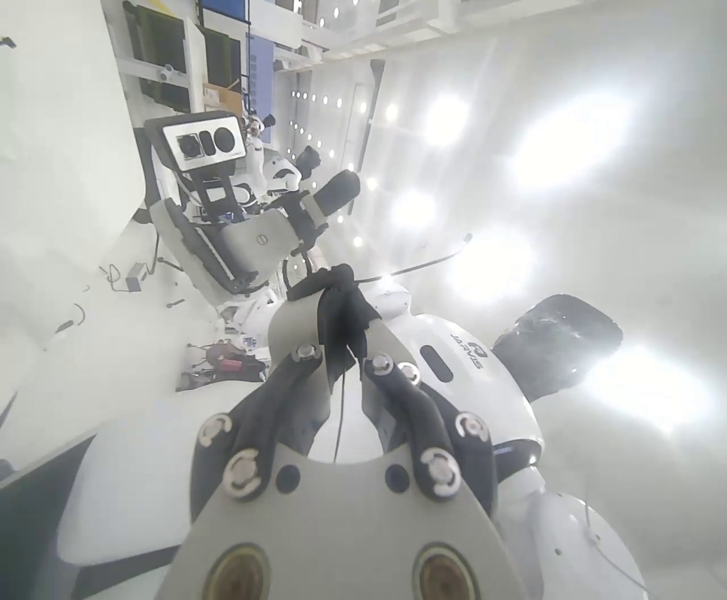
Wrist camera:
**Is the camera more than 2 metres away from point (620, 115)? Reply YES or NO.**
YES

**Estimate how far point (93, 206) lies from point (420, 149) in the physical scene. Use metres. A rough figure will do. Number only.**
5.2

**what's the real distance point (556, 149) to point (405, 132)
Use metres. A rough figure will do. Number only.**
2.8

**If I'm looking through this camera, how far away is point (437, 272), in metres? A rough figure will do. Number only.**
4.5

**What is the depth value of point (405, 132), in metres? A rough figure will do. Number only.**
4.8

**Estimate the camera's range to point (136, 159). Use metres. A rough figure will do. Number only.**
0.5

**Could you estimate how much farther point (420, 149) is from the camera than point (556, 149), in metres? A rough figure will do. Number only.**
1.7

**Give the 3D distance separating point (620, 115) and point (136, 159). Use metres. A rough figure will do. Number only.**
3.9

